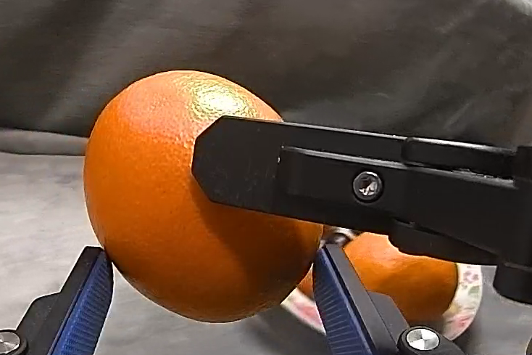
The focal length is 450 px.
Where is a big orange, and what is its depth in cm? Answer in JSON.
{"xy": [207, 260], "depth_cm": 10.2}
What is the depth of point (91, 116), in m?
0.32
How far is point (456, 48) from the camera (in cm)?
38.7
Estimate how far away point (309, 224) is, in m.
0.11
